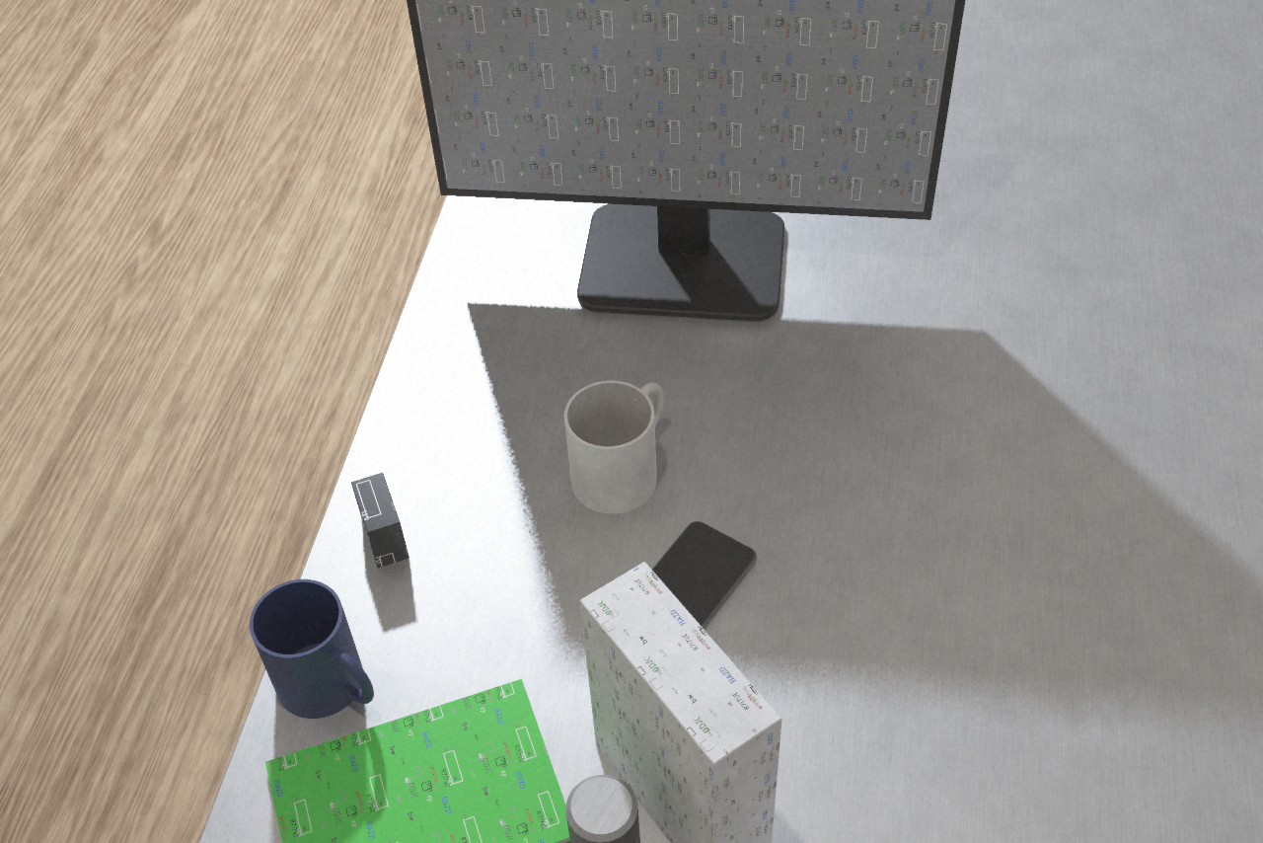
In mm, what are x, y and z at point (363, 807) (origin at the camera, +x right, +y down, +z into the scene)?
(-221, 319, 1214)

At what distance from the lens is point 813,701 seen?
1.276 meters

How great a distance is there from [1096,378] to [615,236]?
1.779 feet

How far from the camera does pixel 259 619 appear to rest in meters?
1.245

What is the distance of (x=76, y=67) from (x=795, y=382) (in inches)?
83.70

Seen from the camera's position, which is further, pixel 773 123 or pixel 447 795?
pixel 773 123

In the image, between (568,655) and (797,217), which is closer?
(568,655)

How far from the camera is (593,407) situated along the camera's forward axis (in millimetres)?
1413

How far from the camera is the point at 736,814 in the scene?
108.2 centimetres

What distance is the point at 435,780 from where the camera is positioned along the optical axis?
122.8 centimetres

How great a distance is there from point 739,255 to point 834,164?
17.3 centimetres

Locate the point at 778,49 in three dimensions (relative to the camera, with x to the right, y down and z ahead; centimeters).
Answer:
(14.0, -35.5, 140.4)

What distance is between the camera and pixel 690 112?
147.2 centimetres

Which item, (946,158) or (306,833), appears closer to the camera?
(306,833)

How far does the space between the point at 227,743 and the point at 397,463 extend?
0.746 m

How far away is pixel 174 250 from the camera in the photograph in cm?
266.3

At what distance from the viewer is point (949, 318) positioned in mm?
1568
